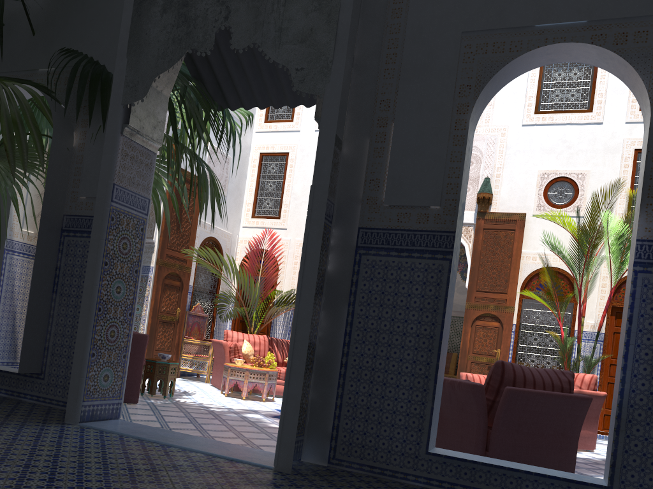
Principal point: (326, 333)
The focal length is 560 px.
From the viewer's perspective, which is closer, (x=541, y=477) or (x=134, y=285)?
(x=541, y=477)

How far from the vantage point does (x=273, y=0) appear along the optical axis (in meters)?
2.48

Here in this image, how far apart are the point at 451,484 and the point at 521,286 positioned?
4.87m

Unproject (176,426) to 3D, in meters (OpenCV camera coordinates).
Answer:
(-0.97, 0.60, 3.60)

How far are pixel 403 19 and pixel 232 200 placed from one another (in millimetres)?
5638

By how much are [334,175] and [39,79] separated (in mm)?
2122

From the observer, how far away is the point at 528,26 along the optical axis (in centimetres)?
236

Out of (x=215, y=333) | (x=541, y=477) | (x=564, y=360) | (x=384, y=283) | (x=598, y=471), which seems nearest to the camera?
(x=541, y=477)

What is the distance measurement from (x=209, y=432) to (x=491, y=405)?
174cm

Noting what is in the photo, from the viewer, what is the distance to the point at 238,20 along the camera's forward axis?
8.40 feet

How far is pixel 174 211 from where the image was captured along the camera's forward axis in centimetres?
665

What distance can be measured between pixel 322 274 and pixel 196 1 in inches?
56.4

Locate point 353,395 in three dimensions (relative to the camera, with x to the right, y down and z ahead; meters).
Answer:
(0.12, 0.28, 2.53)

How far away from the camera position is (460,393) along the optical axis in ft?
9.85

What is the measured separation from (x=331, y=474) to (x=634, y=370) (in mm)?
1270

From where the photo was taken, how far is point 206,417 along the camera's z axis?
408cm

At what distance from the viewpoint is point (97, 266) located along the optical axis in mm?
2755

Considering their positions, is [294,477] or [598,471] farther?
[598,471]

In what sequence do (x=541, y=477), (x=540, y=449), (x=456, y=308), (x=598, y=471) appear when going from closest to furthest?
(x=541, y=477) < (x=540, y=449) < (x=598, y=471) < (x=456, y=308)

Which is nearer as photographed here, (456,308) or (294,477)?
(294,477)

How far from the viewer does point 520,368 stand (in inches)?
117

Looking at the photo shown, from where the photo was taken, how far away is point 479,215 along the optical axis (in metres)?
6.87

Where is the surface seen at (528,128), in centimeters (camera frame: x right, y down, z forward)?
(246, -249, 681)
